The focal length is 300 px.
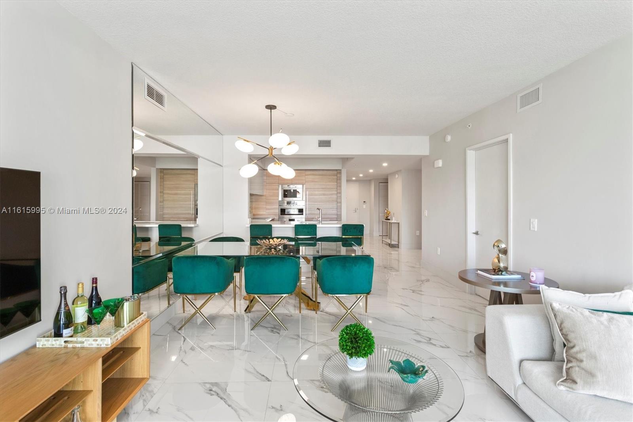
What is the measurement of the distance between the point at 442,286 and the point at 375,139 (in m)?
3.01

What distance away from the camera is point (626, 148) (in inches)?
94.3

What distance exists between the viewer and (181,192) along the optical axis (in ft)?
13.8

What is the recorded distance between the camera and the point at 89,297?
7.22ft

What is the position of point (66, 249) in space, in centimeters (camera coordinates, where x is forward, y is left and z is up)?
(206, 169, -26)

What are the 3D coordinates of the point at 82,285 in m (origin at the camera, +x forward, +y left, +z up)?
(1.84, 1.42, -0.45)

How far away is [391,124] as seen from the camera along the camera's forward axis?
5125 millimetres

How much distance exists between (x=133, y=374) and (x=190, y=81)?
9.26 ft

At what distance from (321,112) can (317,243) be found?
1.95 meters

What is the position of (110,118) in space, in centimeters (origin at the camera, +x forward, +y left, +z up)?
(253, 171, 77)

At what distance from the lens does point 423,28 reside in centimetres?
230

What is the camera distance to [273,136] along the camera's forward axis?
11.6 feet

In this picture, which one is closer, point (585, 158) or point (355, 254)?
point (585, 158)

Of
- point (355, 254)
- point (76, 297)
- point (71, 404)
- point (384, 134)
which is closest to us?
point (71, 404)

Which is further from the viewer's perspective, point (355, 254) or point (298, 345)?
point (355, 254)

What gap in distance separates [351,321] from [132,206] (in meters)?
2.63

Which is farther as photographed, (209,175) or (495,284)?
(209,175)

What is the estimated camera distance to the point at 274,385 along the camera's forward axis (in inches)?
90.0

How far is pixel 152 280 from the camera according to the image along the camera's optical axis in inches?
125

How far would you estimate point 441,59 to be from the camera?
2.80 meters

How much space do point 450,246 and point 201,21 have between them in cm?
479

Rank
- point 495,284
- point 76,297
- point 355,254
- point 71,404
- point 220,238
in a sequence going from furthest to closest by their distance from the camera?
point 220,238
point 355,254
point 495,284
point 76,297
point 71,404

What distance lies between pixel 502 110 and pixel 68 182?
4589mm
